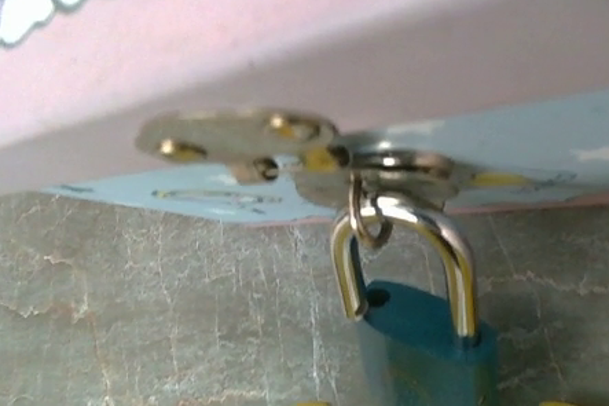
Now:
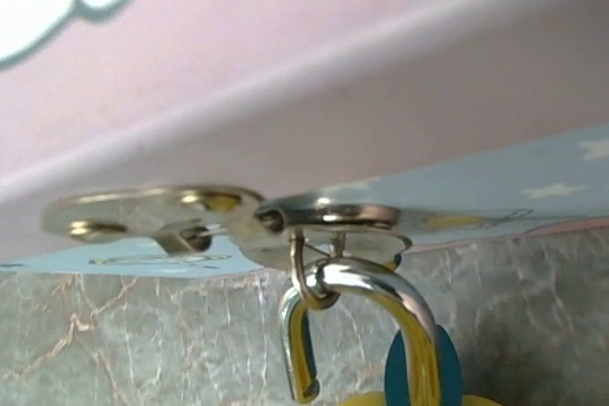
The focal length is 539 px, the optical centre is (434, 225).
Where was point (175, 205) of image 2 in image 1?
moved
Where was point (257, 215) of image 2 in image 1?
moved
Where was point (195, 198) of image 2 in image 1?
moved
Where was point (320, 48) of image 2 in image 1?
moved
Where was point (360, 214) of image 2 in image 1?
moved
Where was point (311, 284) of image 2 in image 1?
moved
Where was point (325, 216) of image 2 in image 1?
moved
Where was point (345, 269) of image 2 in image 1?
moved
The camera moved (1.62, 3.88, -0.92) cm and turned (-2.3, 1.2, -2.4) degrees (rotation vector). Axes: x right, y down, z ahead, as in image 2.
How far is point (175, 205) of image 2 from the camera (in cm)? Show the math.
Match in image 1: it moved, so can't triangulate
Depth by eye ≈ 6.0 cm
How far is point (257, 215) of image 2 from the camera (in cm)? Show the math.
Match in image 1: it moved, so can't triangulate
Depth by eye ≈ 6.5 cm
